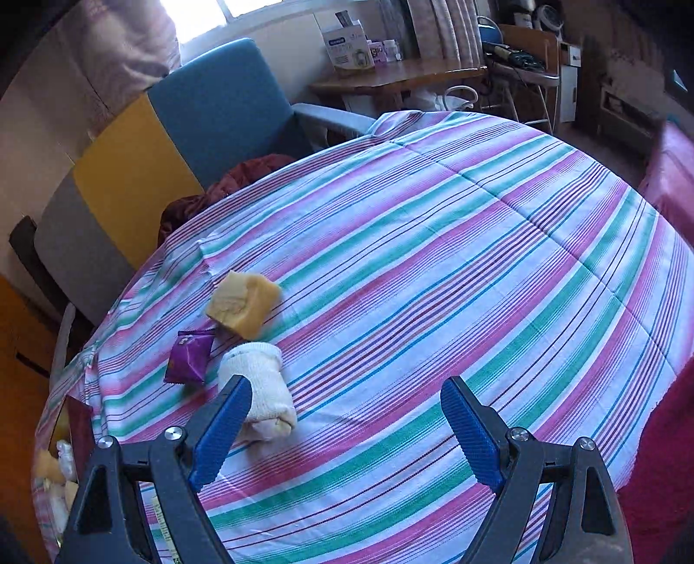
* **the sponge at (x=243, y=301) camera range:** 23 centimeters
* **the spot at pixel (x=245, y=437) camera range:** 17 centimeters
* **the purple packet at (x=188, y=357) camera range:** 21 centimeters
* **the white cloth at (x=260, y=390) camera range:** 17 centimeters
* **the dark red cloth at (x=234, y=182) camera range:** 50 centimeters
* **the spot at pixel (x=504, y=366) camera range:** 16 centimeters
